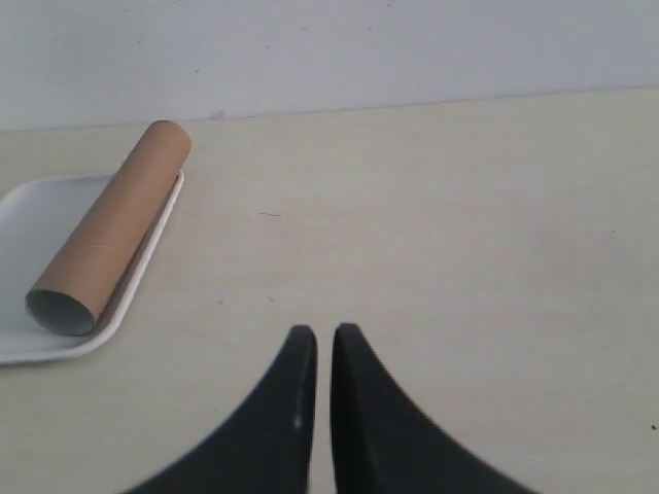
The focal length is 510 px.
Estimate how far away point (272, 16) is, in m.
0.617
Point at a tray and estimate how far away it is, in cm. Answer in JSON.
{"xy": [42, 211], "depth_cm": 53.7}
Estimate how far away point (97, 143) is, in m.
0.679
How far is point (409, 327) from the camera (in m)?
0.357
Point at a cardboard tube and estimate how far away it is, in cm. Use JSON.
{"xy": [69, 295], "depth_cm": 36.1}
